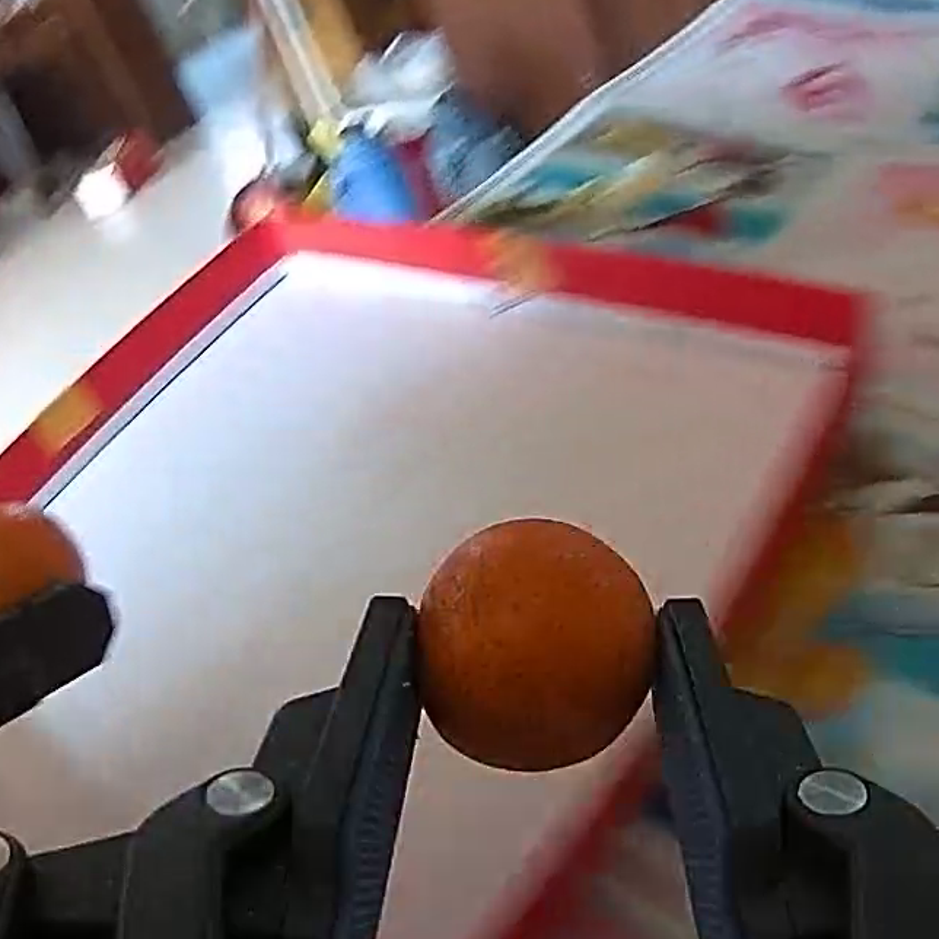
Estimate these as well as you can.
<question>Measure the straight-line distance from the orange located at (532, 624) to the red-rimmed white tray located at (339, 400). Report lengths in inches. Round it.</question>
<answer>8 inches.</answer>
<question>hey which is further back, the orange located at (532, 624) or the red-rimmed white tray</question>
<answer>The red-rimmed white tray.</answer>
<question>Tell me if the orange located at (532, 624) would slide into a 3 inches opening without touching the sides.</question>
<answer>Yes.</answer>
